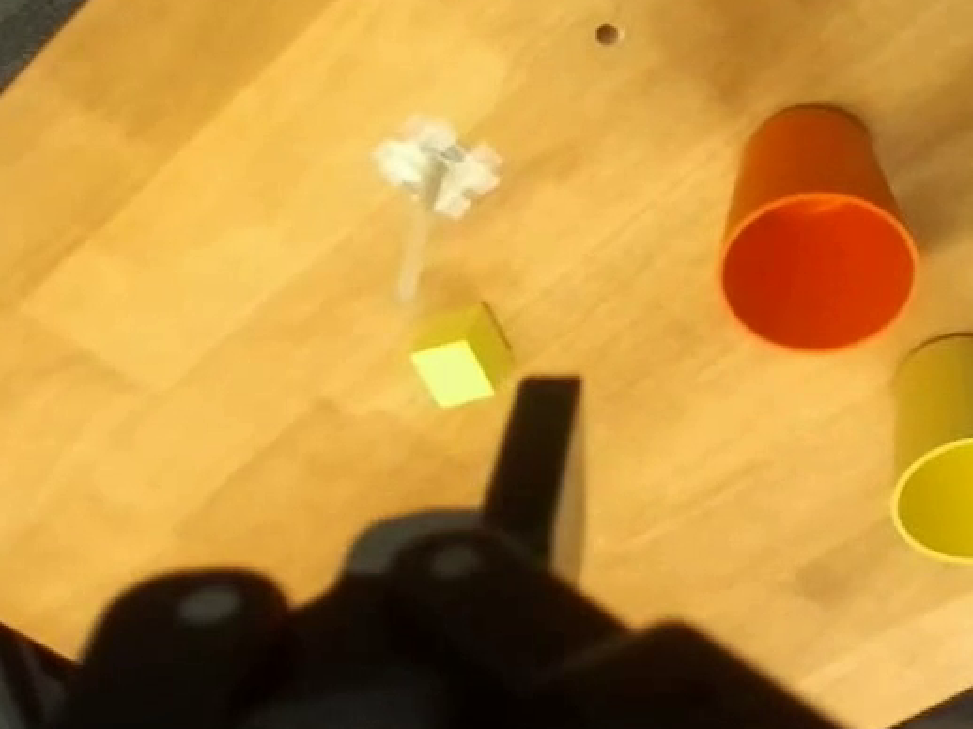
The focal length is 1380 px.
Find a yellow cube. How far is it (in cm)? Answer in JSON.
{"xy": [463, 354], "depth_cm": 62.5}
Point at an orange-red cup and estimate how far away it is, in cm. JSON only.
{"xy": [821, 250], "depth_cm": 57.1}
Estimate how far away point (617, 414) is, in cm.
68.6
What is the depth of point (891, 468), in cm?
70.4
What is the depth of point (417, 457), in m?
0.706
